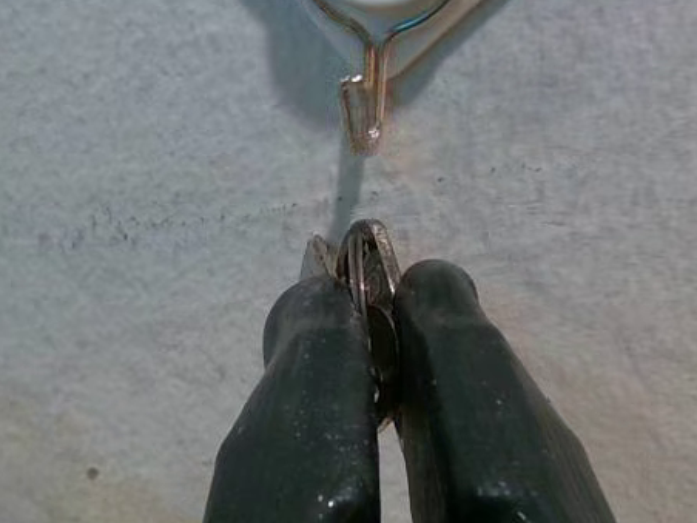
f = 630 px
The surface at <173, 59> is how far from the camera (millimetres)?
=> around 125 mm
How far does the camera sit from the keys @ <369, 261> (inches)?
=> around 5 in
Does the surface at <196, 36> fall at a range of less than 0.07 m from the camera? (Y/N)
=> N
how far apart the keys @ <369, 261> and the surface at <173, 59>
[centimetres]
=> around 6 cm
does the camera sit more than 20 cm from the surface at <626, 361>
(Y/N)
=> N
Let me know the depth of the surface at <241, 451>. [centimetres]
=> around 6 cm
